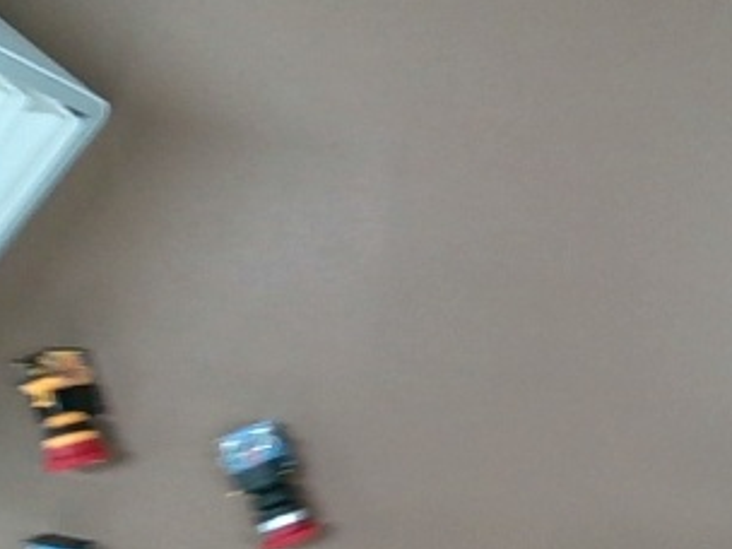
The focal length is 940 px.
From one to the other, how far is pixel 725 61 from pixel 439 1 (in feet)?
0.607

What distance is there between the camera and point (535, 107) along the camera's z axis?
588mm

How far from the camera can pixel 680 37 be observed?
0.576m

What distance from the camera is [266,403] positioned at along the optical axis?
607mm

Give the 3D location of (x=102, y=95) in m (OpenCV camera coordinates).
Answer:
(-0.172, -0.118, 0.634)

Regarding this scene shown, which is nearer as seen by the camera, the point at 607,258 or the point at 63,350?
the point at 607,258

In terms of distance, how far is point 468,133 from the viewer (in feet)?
1.951

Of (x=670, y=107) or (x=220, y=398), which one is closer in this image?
(x=670, y=107)

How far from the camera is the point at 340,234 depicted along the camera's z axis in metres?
0.605

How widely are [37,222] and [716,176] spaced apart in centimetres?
44.1

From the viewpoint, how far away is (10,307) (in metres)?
0.638

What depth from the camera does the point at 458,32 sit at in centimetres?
59.9

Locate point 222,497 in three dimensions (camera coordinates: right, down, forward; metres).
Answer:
(-0.092, 0.144, 0.609)

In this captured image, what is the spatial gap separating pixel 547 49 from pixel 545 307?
16.3 cm

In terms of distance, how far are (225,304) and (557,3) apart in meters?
0.287

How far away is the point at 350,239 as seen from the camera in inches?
23.76

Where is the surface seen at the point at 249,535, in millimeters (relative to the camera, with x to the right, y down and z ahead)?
(-75, 169, 605)

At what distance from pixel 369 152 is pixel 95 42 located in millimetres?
198

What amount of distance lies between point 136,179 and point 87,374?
0.131 meters

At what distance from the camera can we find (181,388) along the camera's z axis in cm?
61.7

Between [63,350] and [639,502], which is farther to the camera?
[63,350]
